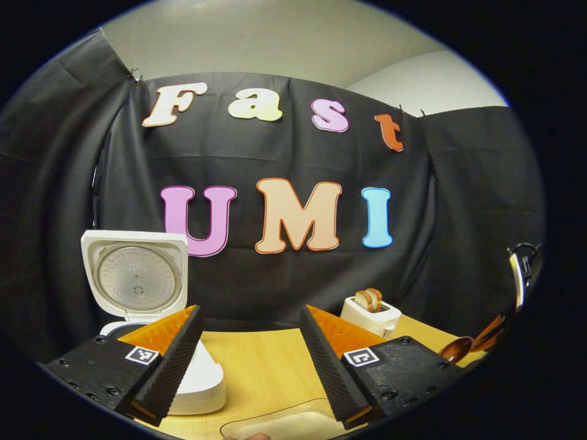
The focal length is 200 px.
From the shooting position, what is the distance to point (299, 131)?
0.751 m

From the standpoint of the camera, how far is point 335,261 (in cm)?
78.0

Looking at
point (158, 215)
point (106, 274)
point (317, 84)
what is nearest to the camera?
point (106, 274)

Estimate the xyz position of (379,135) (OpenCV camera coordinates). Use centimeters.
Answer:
(46.2, -48.0, 85.1)

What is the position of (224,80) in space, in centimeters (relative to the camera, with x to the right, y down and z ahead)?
(-28.5, -78.1, 67.9)

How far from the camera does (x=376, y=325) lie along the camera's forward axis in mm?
436

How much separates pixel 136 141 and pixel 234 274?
0.780 metres

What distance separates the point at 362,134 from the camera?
0.826m

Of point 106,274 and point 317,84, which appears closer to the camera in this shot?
point 106,274

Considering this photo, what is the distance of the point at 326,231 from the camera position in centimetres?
76.6

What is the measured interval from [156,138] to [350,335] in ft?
3.012

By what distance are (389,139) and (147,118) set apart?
3.890 ft

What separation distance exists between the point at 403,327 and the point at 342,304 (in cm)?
32.3

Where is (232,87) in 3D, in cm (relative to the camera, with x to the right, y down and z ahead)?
(-24.6, -71.6, 68.7)

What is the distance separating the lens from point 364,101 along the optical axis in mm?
853

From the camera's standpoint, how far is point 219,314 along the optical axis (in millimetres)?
672

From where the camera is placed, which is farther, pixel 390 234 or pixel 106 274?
pixel 390 234

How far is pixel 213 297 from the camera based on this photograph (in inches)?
26.29

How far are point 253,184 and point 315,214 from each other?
267 mm

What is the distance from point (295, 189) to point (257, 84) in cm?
62.3

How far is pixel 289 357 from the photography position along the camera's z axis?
44.8 centimetres

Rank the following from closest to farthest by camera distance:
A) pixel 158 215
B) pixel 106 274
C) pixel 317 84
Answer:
pixel 106 274
pixel 158 215
pixel 317 84

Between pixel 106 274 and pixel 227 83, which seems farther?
pixel 227 83
